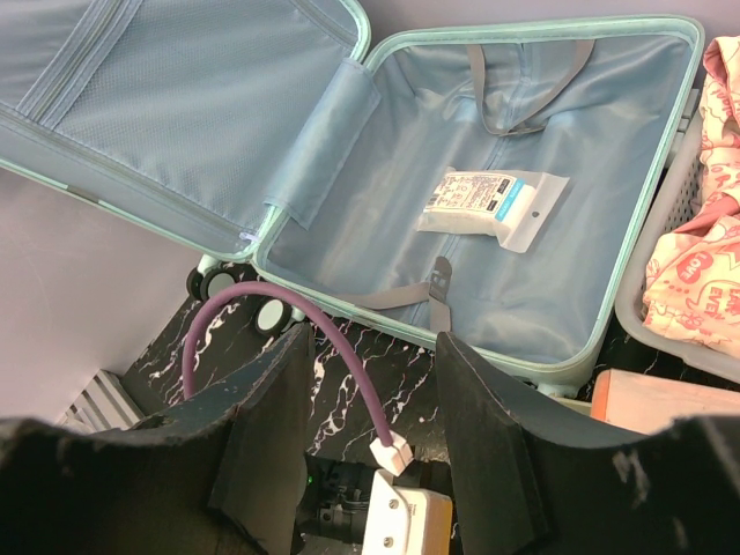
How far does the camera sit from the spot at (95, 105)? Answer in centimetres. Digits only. 50
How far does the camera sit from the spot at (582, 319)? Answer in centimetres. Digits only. 46
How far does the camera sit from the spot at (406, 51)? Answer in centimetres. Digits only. 67
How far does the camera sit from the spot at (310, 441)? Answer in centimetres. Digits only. 55
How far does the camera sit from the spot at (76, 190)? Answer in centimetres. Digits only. 49
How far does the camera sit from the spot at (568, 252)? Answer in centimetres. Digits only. 51
